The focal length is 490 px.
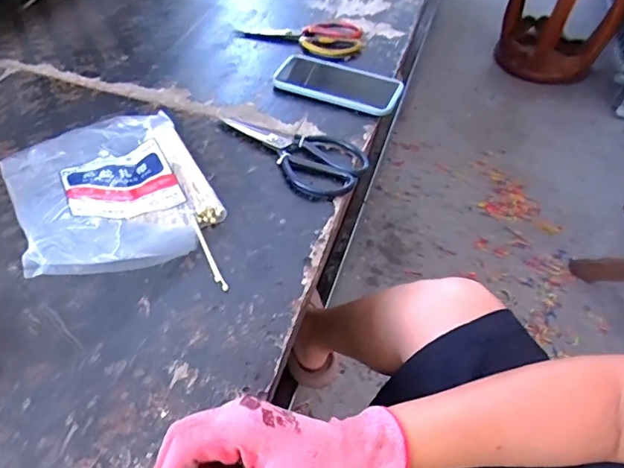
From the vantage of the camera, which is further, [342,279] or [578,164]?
[578,164]

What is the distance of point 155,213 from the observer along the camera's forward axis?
19.91 inches

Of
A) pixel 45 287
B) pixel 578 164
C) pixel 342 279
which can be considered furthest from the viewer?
pixel 578 164

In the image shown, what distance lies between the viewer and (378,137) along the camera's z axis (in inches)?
46.61

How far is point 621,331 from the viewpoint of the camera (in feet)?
3.93

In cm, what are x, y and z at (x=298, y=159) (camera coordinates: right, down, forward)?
(-1.8, -8.7, 59.0)

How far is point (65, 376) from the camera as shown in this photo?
0.40 metres

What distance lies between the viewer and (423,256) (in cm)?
122.9

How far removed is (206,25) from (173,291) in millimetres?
525

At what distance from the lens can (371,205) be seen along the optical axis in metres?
1.33

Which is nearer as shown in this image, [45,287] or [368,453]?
[368,453]

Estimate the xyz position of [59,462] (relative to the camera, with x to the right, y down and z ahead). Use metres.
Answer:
(-0.195, 0.176, 0.350)

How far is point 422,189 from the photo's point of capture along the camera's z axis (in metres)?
1.38

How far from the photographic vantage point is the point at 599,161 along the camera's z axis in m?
1.41

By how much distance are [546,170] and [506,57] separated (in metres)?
0.49

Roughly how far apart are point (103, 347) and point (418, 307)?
0.964 ft

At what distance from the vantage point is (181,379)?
40.4cm

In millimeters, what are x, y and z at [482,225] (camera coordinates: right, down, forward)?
(428, -17, 1307)

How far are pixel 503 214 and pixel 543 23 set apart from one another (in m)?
0.85

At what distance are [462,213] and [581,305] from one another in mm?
347

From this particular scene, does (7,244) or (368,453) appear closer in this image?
(368,453)

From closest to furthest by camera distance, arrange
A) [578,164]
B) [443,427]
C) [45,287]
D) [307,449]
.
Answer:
[307,449], [443,427], [45,287], [578,164]

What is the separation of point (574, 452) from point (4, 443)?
42.1cm
